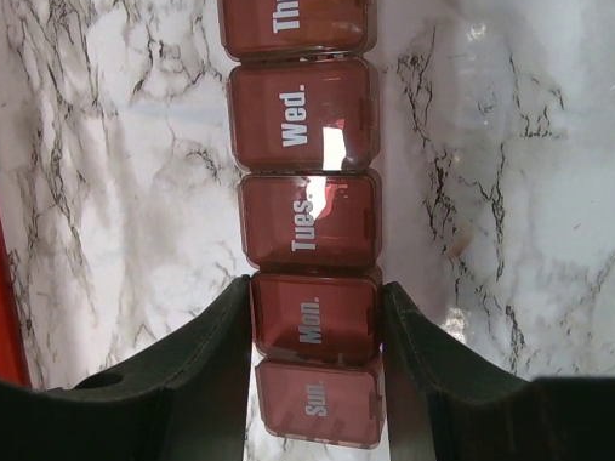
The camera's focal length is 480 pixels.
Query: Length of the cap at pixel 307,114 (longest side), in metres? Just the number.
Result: 0.040
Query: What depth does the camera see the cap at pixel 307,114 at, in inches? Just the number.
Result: 4.9
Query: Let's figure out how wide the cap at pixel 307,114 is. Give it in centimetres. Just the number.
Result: 2.8
